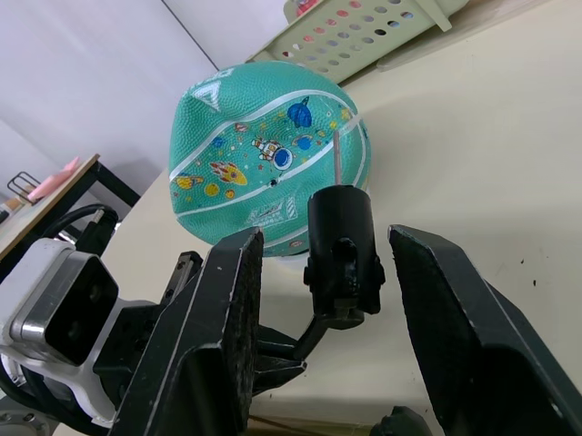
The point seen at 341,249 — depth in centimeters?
~9.1 cm.
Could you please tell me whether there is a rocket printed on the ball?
Yes, there is.
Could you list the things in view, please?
In view are a teal ball, black gripper jaws, a light green basket, a pale tabletop, some white and black machinery, and another table with a pink item on it.
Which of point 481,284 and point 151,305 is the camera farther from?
Point 151,305.
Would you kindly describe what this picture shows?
A robot's black gripper jaws are open over a pale tabletop, with a teal ball decorated with space pictures and a light green perforated basket beyond them.
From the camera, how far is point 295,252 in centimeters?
~28.5 cm.
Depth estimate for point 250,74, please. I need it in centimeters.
~25.4 cm.
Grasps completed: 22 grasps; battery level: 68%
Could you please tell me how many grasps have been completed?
22 grasps.
